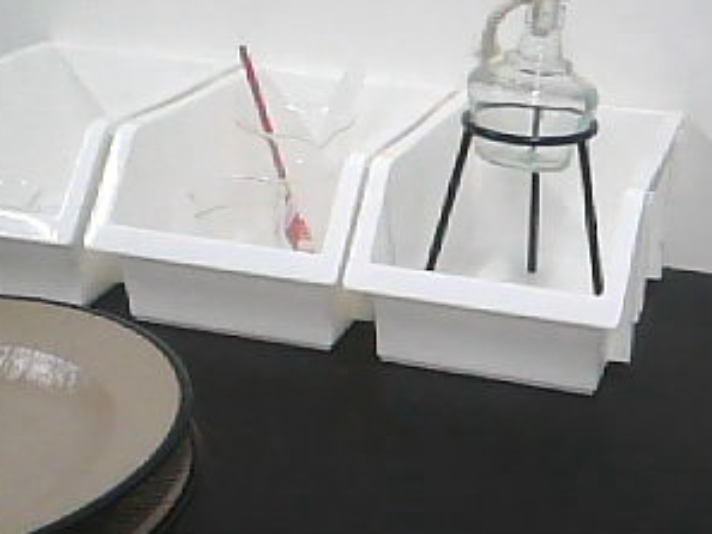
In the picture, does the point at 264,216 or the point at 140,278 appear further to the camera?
the point at 264,216

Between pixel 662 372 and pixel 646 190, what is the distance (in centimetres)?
11.5

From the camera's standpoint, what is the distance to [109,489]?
0.440 meters

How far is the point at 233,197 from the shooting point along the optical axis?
803 mm

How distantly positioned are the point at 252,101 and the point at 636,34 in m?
0.260

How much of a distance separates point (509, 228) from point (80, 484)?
1.322ft

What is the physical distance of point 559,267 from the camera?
80.1cm

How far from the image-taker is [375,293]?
2.145ft

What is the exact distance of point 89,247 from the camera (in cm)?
70.8

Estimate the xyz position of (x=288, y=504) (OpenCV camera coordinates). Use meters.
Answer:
(-0.031, 0.111, 0.558)

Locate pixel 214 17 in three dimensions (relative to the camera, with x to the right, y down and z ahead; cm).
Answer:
(-10.0, -17.9, 89.2)

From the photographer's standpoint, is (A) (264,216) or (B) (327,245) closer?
(B) (327,245)

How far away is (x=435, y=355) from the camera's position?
2.224ft

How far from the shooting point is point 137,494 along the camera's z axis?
455 millimetres

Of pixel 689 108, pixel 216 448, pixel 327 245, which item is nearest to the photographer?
pixel 216 448

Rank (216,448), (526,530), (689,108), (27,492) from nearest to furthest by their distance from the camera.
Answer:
(27,492)
(526,530)
(216,448)
(689,108)

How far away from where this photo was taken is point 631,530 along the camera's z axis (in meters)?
0.534

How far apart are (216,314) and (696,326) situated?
11.77 inches

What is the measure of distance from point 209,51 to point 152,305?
9.67 inches

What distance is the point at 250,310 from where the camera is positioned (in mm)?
712

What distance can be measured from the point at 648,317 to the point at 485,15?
0.237 metres

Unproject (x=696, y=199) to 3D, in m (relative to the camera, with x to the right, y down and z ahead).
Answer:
(0.236, -0.047, 0.812)

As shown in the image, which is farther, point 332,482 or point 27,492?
point 332,482
